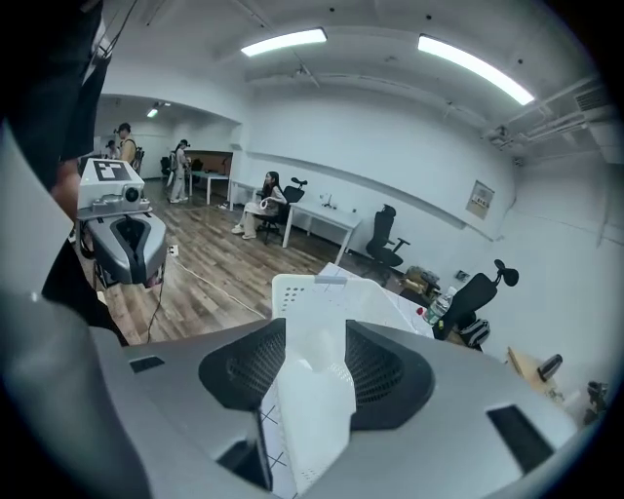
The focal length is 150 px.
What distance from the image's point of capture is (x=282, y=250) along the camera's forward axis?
234.1 cm

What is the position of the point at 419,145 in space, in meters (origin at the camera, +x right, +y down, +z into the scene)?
(1.693, -1.672, 1.765)

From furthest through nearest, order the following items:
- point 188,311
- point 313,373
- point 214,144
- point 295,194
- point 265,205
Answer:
point 214,144 → point 295,194 → point 265,205 → point 188,311 → point 313,373

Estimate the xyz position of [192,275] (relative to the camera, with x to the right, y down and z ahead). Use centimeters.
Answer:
(-131.5, 27.4, 132.8)

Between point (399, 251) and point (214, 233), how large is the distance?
328.6 cm

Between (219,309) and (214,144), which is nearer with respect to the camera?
(219,309)

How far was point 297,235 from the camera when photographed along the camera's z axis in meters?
3.018

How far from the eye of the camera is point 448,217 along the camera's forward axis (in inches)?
77.98

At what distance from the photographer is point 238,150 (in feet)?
9.858

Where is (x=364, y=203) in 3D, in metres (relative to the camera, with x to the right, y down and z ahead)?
(0.912, -0.850, 2.532)

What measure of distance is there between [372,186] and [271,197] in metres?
1.726

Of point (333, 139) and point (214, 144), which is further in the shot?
point (214, 144)

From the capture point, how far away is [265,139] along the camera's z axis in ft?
8.910

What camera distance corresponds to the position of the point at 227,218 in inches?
110.02

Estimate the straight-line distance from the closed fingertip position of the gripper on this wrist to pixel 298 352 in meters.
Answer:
0.340

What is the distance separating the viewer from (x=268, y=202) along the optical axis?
2066 mm

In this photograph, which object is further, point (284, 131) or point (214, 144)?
point (214, 144)

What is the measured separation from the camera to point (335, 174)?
2.553 m

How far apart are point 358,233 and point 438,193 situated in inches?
61.92

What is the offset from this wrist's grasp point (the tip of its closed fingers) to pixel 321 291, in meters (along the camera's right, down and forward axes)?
(0.024, 0.041, 0.217)

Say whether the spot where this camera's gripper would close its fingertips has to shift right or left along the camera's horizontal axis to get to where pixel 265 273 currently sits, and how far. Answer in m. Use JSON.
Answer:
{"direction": "left", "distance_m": 0.586}

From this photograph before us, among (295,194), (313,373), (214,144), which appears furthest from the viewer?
(214,144)

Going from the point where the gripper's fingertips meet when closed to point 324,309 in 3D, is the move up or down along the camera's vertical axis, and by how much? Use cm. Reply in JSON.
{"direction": "down", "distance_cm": 9.3}

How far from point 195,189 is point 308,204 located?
4.671 m

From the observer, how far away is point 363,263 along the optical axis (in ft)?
8.821

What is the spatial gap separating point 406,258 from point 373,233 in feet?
2.939

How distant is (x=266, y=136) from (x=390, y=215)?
9.886ft
